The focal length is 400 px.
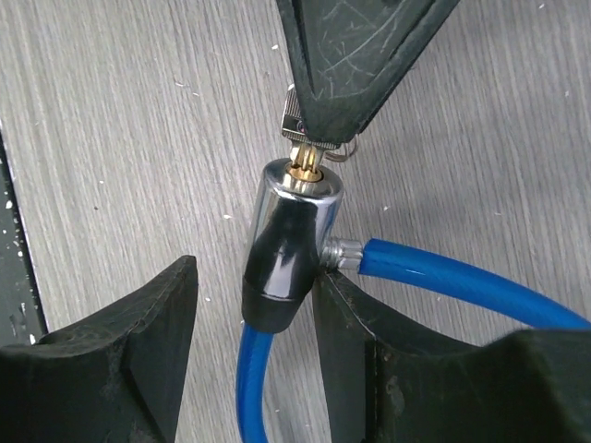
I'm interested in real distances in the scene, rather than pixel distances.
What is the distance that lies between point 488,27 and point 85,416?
234 mm

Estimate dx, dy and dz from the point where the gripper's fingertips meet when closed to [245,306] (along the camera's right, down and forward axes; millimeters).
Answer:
(-1, 12, -14)

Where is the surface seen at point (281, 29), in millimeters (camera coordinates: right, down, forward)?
(-8, -102, 212)

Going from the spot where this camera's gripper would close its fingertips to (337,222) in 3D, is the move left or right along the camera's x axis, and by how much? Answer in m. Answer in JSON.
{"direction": "right", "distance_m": 0.038}

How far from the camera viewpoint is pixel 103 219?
0.746 ft

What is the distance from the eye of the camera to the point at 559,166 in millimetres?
211

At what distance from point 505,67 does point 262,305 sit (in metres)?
0.17

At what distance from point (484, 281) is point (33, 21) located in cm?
26.8

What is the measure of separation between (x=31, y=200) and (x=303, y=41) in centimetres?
21.4

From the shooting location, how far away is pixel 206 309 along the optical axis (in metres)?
0.23

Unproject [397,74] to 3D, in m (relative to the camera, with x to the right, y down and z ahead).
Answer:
(0.023, -0.034, 0.094)

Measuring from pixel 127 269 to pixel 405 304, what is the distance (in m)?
0.16

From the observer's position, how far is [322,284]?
122mm

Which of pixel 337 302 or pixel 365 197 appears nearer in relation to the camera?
pixel 337 302

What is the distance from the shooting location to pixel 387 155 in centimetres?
21.5

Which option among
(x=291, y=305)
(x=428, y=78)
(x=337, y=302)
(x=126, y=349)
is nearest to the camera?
(x=126, y=349)

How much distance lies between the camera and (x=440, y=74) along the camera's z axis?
0.21 meters

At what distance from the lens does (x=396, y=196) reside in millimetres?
217

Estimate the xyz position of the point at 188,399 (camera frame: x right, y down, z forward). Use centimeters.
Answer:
(-6.4, 10.7, 23.4)

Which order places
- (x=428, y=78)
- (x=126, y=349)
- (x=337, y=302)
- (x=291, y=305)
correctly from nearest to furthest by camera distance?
(x=126, y=349) → (x=337, y=302) → (x=291, y=305) → (x=428, y=78)

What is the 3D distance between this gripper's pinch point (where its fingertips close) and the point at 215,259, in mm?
83

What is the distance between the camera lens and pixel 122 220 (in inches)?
8.93

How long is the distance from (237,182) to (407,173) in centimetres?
9.1

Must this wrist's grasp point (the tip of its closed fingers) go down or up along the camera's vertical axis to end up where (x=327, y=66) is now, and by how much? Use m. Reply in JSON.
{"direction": "up", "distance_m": 0.054}

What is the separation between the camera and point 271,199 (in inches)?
4.64

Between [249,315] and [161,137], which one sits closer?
[249,315]
